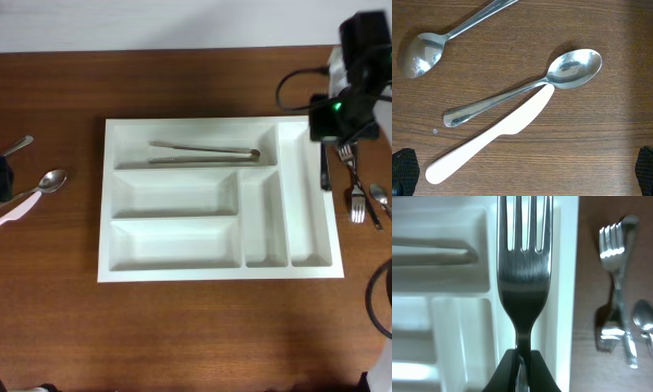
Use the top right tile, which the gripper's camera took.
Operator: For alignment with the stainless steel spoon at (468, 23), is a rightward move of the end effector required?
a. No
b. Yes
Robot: a
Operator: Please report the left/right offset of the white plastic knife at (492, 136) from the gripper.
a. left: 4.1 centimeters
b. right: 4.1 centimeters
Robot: a
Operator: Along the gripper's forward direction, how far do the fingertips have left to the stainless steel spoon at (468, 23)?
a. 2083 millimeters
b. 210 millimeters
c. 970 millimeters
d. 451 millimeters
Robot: b
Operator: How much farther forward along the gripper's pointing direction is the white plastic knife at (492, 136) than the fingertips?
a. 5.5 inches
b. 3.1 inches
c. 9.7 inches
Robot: a
